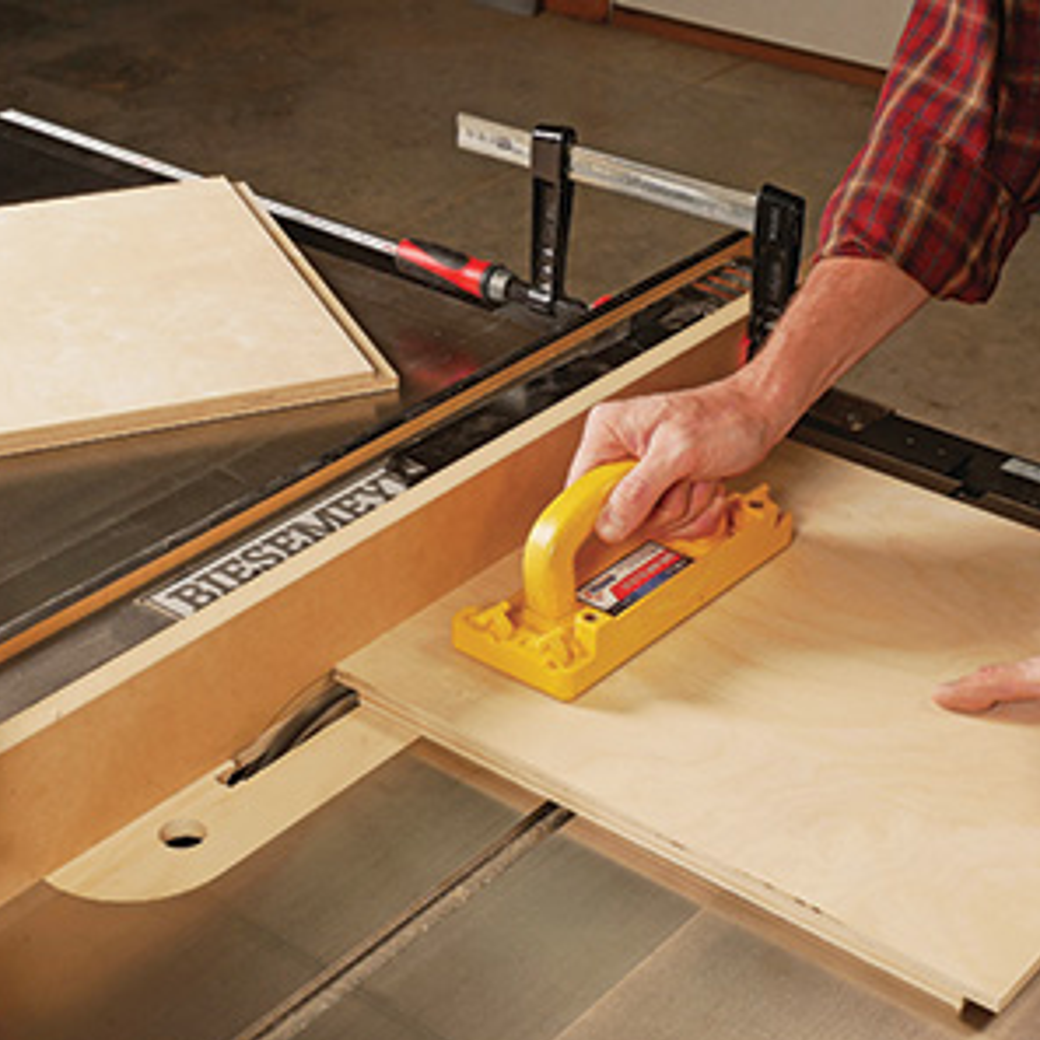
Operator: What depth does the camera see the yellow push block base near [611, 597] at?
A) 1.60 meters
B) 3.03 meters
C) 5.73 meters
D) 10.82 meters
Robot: A) 1.60 meters
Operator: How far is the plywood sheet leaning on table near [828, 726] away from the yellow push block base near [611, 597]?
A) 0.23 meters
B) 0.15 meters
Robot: B) 0.15 meters
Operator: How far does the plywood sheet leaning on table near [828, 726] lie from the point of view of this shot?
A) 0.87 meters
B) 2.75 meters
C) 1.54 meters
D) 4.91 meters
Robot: C) 1.54 meters
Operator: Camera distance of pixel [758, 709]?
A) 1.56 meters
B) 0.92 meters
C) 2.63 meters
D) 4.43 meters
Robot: A) 1.56 meters
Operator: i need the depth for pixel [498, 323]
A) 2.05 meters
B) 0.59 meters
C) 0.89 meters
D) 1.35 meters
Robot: A) 2.05 meters
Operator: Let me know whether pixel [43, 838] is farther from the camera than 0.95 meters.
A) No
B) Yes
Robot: B) Yes
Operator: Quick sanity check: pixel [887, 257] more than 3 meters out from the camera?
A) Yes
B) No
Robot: B) No
